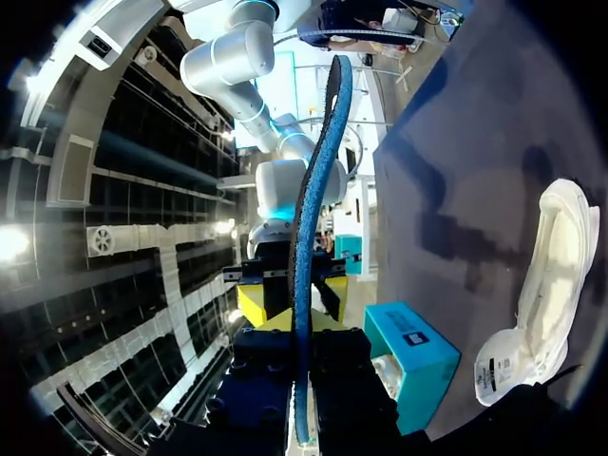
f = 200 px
1. How far into the scene is the surface at (396, 217), counting from the camera? (Unit: feet)
2.2 ft
2. whether the surface at (465, 150) is farther from the viewer than the surface at (300, 301)
yep
3. Say whether the surface at (313, 102) sits closer to the lens than the surface at (216, 302) does.
yep
4. Range to the surface at (237, 160)? (Unit: feet)
24.8 ft
5. Depth of the surface at (214, 149) from the viewer? (Unit: feet)
21.0 ft
6. Estimate the true distance between the surface at (237, 160) and the surface at (216, 302). (Unit: feet)
18.7 ft
7. Give me the direct distance from the surface at (300, 301) to the surface at (396, 217). (Unit: feet)
2.3 ft
